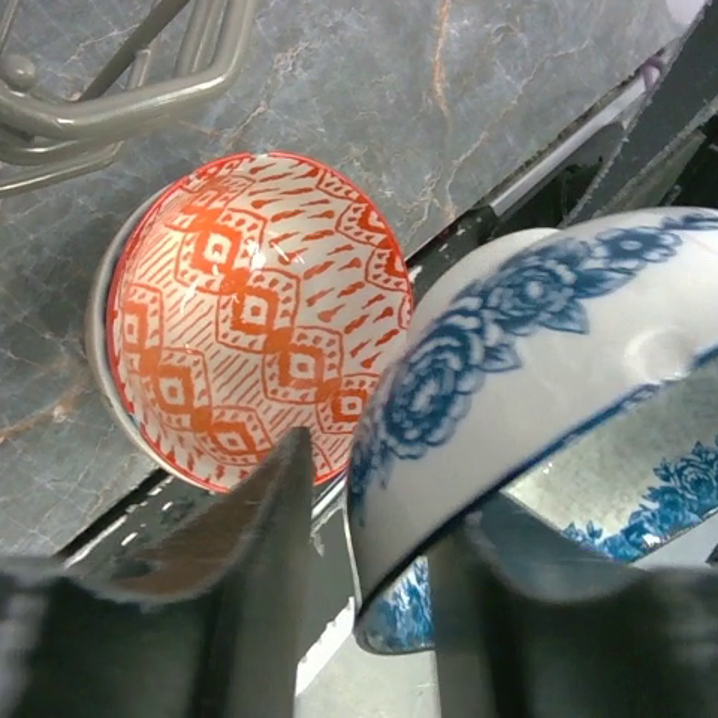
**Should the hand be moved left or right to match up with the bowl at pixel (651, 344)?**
Confirmed: right.

